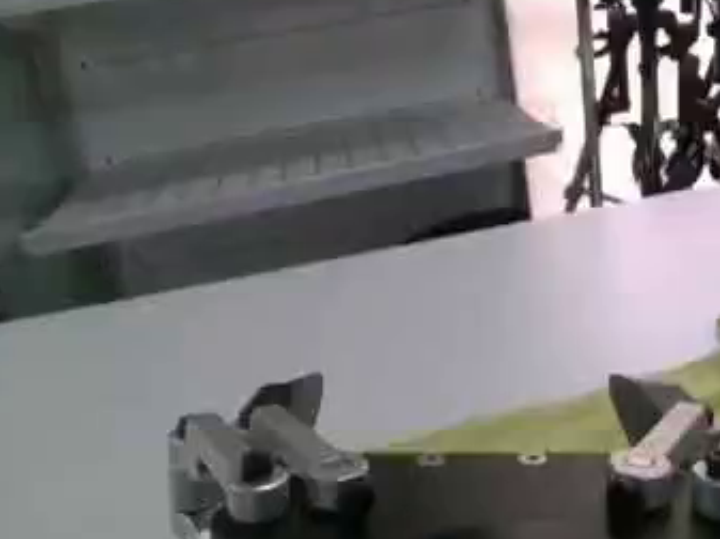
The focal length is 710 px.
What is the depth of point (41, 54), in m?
1.330
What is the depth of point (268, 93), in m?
1.456
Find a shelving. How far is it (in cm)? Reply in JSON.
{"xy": [236, 178], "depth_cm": 124.5}
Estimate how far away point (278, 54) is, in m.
1.437
